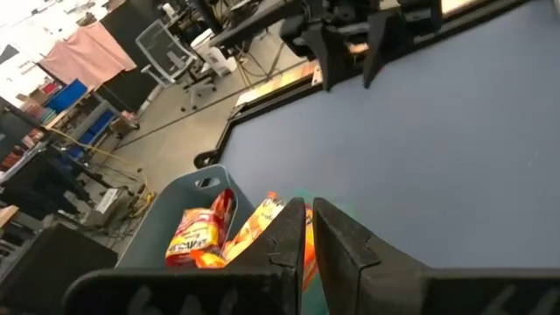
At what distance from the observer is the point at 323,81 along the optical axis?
1.103 feet

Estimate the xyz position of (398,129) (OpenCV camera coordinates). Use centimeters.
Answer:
(19.6, -5.1, 47.6)

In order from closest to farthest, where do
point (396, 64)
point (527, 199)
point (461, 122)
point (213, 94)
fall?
point (527, 199)
point (461, 122)
point (396, 64)
point (213, 94)

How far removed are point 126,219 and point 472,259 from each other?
321.1 centimetres

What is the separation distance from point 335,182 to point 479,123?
22.4cm

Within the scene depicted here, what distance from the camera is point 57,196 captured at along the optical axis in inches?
118.83

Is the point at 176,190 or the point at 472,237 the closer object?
the point at 472,237

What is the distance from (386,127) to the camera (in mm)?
497

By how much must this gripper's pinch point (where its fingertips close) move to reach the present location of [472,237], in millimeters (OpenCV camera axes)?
(200, 67, 201)

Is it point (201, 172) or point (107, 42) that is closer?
point (201, 172)

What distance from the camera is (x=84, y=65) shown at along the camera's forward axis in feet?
16.49

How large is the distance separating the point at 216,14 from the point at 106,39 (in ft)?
17.21

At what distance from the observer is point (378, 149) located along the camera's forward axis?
474mm

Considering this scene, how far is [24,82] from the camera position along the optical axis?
14.937ft

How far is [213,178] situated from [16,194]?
3146mm

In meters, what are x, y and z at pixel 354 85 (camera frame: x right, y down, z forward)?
(0.163, -0.168, 0.637)

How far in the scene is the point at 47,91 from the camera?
4.74 meters

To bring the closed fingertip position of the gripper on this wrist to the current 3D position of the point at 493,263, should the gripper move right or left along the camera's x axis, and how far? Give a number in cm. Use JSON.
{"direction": "right", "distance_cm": 20.4}

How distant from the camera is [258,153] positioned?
2.219ft

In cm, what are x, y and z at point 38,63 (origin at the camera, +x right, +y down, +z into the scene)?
(-405.5, -161.0, 466.9)

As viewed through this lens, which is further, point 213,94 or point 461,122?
point 213,94

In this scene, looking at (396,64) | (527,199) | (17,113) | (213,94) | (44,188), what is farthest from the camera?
(213,94)

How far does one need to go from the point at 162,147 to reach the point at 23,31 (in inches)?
130.74

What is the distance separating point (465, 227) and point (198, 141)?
313.7cm

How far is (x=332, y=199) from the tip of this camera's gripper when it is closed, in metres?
0.36

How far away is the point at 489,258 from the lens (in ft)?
0.95

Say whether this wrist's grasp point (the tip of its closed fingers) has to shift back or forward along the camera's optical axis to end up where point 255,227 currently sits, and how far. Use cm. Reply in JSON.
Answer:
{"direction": "forward", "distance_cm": 24.9}
